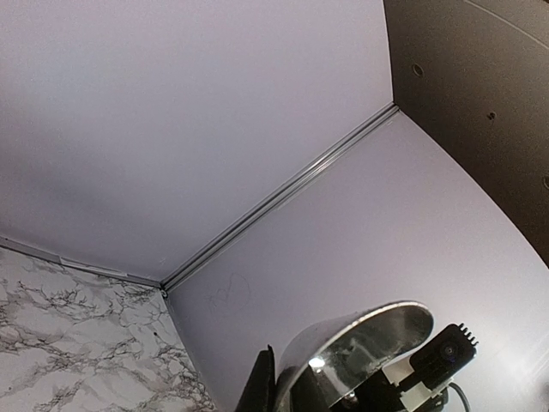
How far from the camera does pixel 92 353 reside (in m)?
0.453

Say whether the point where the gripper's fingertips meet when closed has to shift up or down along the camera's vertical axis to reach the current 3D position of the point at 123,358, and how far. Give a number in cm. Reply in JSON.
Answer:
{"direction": "down", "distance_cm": 26.8}

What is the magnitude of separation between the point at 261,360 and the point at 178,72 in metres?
0.485

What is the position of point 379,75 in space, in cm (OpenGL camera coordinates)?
(27.8, 38.1, -71.6)

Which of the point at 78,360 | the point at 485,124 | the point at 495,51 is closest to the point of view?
the point at 78,360

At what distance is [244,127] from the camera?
0.618 metres

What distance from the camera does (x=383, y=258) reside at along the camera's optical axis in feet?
2.332

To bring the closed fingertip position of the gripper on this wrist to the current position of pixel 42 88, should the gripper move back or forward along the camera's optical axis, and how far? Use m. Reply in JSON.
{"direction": "forward", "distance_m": 0.216}

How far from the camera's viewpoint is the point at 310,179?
2.831 ft

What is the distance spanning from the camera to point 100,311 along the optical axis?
55.6 centimetres

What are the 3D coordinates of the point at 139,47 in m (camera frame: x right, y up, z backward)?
(-0.217, 0.254, -0.363)

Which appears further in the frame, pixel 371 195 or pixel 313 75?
pixel 371 195

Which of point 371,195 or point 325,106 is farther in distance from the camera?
point 371,195

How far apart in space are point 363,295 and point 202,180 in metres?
0.490

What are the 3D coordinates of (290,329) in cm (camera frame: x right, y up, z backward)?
(2.8, -31.2, -73.0)

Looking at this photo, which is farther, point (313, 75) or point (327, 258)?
point (327, 258)

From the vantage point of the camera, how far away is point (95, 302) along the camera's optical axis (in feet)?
1.826

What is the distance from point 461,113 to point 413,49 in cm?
25.3

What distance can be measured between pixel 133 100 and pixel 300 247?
56.5 cm

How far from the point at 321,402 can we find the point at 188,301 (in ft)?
2.937

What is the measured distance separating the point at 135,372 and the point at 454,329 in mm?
621

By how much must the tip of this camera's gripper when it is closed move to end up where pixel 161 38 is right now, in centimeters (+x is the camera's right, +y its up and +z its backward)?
(-18.6, 32.5, -28.0)

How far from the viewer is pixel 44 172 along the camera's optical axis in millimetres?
403

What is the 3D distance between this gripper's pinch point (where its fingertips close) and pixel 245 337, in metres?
0.741

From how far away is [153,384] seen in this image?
534 mm

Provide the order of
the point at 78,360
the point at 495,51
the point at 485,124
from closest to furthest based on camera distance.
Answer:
the point at 78,360, the point at 495,51, the point at 485,124

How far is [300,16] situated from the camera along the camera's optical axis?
46.7 centimetres
